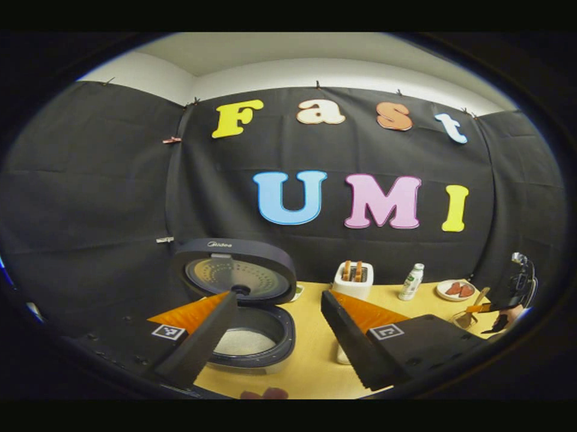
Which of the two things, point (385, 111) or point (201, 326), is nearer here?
point (201, 326)

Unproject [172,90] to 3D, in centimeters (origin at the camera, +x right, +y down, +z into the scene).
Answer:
(-79.7, -101.1, 87.0)

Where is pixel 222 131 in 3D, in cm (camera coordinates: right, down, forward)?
(-35.1, -51.7, 89.2)

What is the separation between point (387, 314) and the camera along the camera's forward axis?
3.63 inches

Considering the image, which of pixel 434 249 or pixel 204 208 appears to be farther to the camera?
pixel 204 208

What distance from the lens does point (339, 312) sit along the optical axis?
0.107 metres

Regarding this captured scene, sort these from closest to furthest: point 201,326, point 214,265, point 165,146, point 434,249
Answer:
point 201,326 → point 214,265 → point 434,249 → point 165,146

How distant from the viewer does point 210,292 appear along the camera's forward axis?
36.0cm

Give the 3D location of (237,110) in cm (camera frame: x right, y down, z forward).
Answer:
(-27.1, -65.1, 86.6)

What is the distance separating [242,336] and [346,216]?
2.228ft

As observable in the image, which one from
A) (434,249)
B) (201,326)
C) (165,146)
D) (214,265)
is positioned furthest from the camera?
(165,146)

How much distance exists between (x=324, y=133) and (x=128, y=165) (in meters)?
1.026

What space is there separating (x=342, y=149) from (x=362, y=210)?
0.328 meters

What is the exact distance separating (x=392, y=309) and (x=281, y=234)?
0.617 m

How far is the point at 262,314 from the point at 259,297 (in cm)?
6.4

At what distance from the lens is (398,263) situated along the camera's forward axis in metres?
0.764

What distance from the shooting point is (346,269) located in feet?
1.997

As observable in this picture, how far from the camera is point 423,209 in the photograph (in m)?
0.723

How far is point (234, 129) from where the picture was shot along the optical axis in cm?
88.0

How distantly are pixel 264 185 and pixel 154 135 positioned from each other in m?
0.769

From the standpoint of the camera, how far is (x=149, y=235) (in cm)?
88.2

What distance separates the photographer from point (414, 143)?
721 millimetres
